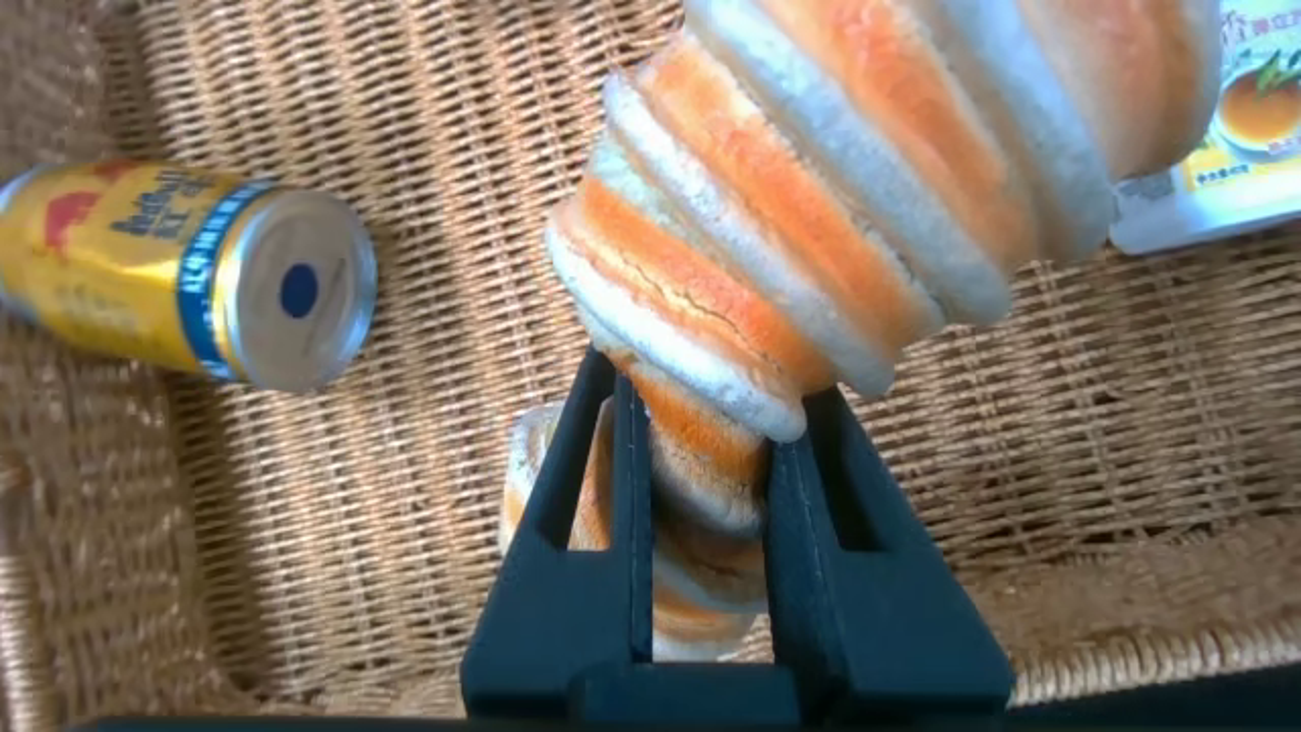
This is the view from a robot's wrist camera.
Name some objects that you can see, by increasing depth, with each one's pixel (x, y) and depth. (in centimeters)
white yellow food package: [1245, 175], 15.8 cm
gold beverage can: [222, 275], 18.0 cm
wicker basket: [1110, 470], 19.9 cm

